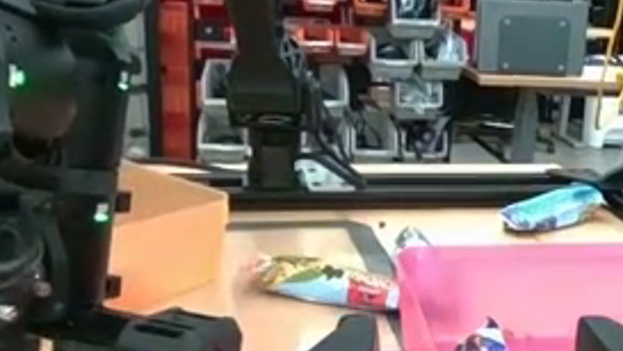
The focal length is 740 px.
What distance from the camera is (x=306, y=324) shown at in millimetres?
520

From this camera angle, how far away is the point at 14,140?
0.287 m

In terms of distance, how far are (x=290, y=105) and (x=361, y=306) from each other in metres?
0.260

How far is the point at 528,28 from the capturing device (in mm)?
2324

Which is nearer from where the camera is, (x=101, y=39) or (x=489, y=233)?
(x=101, y=39)

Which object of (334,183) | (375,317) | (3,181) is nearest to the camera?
(3,181)

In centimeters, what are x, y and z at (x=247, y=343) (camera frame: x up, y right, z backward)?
(-11.2, -4.1, -49.6)

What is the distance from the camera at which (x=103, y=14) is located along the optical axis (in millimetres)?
300

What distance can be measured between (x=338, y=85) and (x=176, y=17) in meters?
0.598

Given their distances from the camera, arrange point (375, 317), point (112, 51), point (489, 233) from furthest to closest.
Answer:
point (489, 233), point (375, 317), point (112, 51)

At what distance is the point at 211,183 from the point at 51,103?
51.4cm

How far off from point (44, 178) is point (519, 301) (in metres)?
0.325

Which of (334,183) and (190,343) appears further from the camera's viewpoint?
(334,183)

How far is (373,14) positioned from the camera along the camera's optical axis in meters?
2.364

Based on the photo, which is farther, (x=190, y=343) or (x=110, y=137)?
(x=110, y=137)

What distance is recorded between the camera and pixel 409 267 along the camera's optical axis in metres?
0.477

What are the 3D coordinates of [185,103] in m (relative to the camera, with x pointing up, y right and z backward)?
(0.245, -0.424, -2.659)

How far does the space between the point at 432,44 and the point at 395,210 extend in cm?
166.6

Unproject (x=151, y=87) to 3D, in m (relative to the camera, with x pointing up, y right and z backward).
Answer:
(0.306, -0.553, -2.730)

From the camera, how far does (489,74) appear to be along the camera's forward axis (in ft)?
7.660

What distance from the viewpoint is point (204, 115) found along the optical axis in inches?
97.26

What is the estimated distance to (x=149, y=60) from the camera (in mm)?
2711

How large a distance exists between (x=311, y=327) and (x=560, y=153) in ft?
10.980
